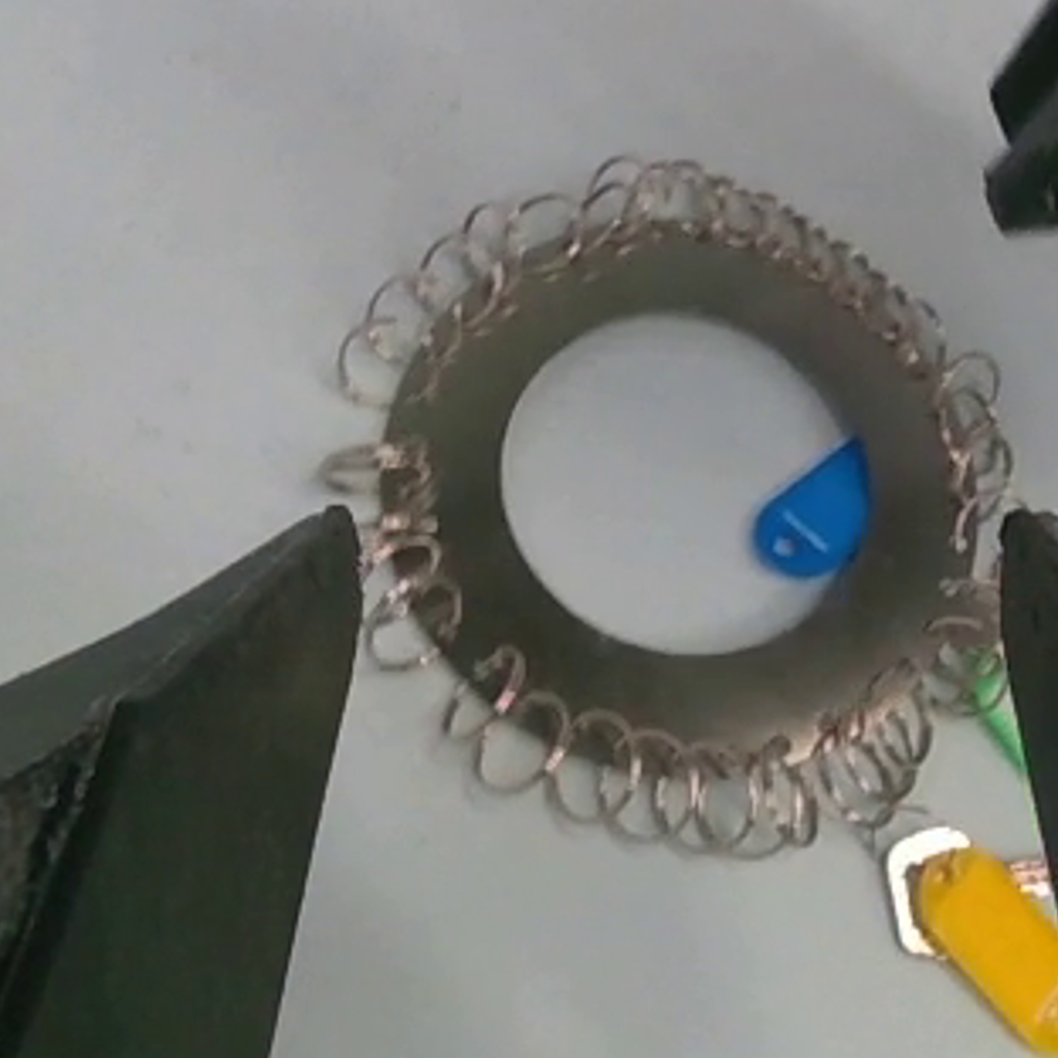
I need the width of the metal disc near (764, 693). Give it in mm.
Around 141 mm.
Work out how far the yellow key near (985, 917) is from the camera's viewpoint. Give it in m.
Around 0.28 m.
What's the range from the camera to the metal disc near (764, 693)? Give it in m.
Around 0.29 m.
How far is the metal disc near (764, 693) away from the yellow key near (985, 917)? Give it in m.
Around 0.07 m.
